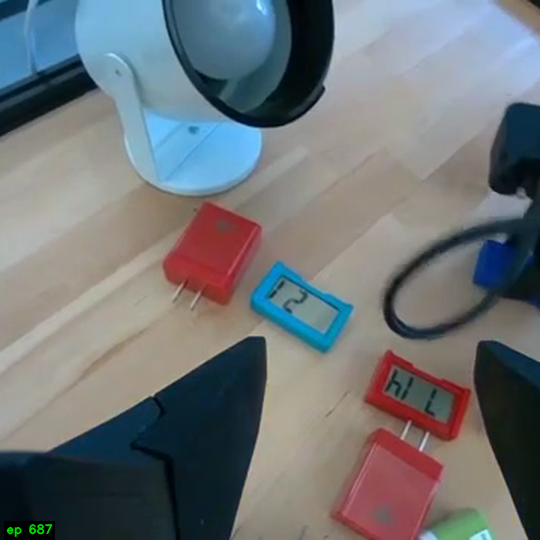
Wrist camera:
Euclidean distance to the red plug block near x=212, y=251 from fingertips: 229 mm
